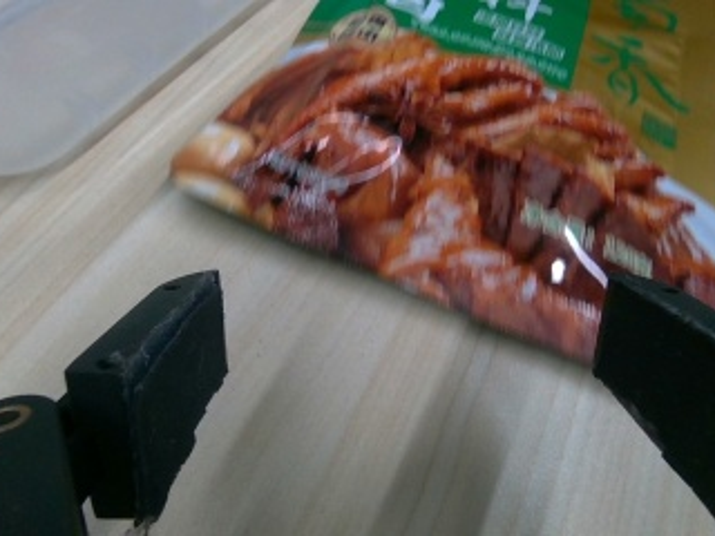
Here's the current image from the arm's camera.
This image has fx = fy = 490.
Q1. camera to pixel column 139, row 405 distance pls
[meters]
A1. About 0.065 m.

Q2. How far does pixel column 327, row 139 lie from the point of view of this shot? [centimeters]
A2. It's about 14.8 cm away.

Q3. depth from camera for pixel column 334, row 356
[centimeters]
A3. I'd estimate 13.0 cm.

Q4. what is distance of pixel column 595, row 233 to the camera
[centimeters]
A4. I'd estimate 14.1 cm.

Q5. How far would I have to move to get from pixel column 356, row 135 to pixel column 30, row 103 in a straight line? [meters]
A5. Just about 0.087 m.

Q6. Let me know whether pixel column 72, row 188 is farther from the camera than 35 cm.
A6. no

